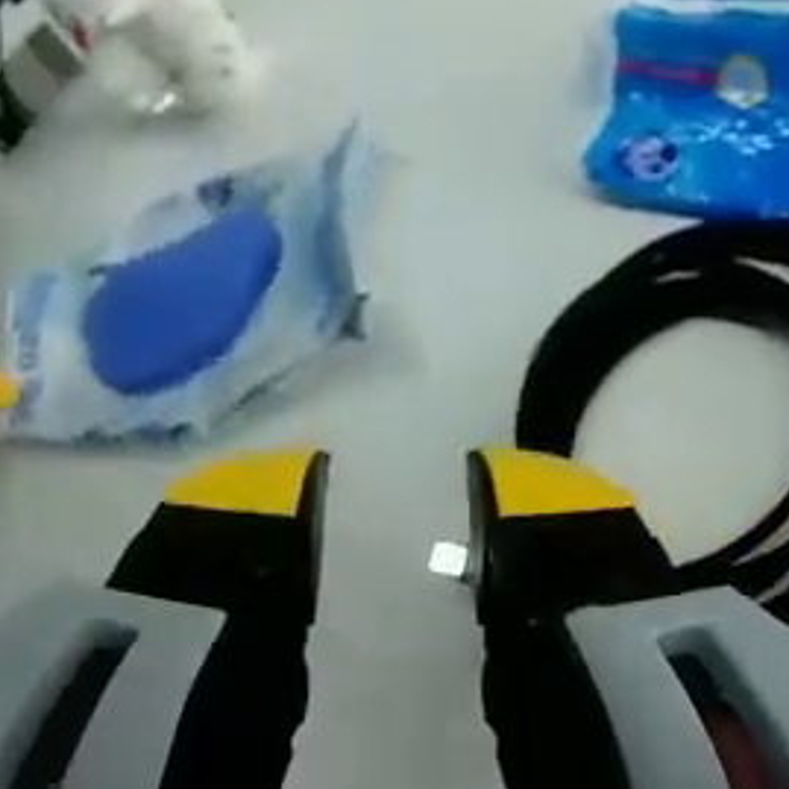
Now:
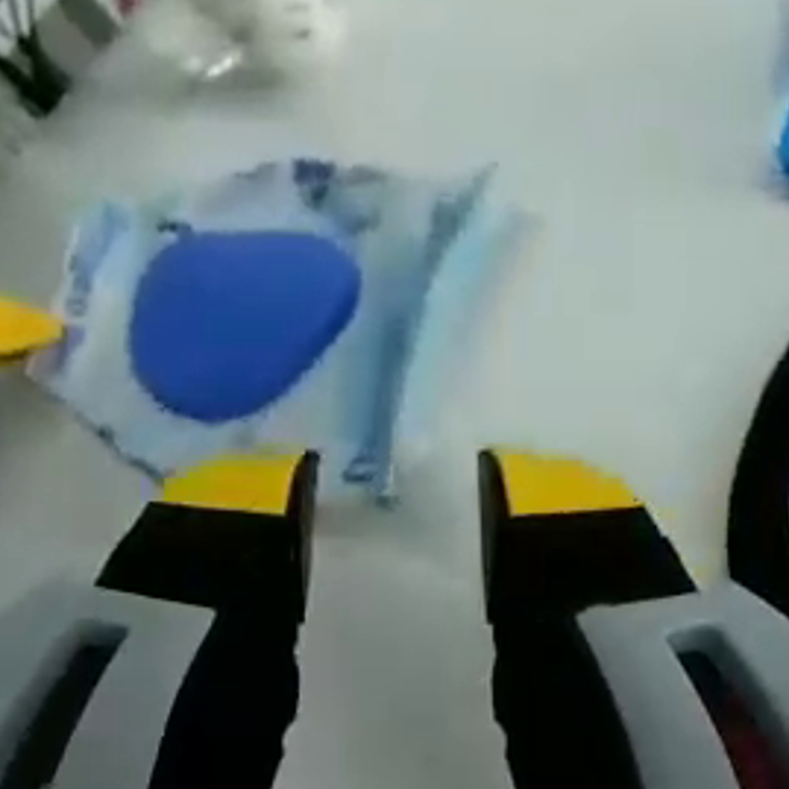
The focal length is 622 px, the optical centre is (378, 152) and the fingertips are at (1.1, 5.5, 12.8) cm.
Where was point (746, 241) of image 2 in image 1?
[562, 235]
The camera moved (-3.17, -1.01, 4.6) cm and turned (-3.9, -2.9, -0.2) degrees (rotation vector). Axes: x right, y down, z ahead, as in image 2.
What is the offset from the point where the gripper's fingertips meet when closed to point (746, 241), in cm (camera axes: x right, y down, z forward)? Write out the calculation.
Match in image 1: (562, 235)
Lens distortion: too large to triangulate
Estimated depth ~ 14.3 cm
Right of the camera ~ 9.8 cm
Down from the camera ~ 2.4 cm
Offset = (right, down, depth) - fingertips = (9.8, 2.4, 14.3) - (1.1, 5.5, 12.8) = (8.7, -3.1, 1.5) cm
Between the fingers? no
